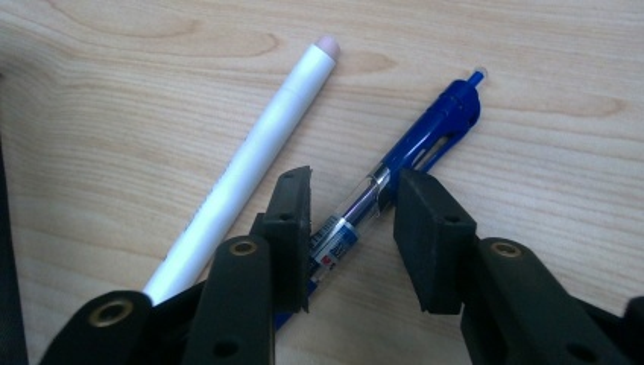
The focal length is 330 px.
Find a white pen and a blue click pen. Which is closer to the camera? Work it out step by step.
White pen: at (258, 152), depth ~ 11.6 cm
Blue click pen: at (424, 140), depth ~ 9.4 cm
Depths: 9.4 < 11.6
Closer to the camera: blue click pen
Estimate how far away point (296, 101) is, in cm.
12.1
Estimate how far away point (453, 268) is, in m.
0.07
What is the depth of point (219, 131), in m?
0.13
